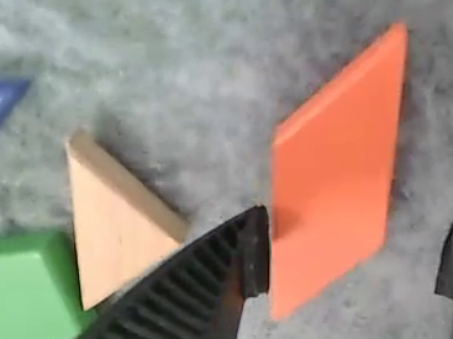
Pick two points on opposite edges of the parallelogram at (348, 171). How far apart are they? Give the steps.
Physical span ≈ 2.6 cm
Endpoints: (272, 163), (393, 177)
Span in pixels = √((393 − 272)² + (177 − 163)²) = 122 px
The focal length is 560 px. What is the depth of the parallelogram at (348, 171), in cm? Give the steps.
Depth = focal length × physical span / span in pixels = 560 × 2.6 / 122 = 11.9 cm
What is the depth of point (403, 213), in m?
0.14
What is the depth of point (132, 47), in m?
0.12
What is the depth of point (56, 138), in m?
0.13
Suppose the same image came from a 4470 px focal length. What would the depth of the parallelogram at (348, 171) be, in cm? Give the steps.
Depth = focal length × physical span / span in pixels = 4470 × 2.6 / 122 = 95.3 cm
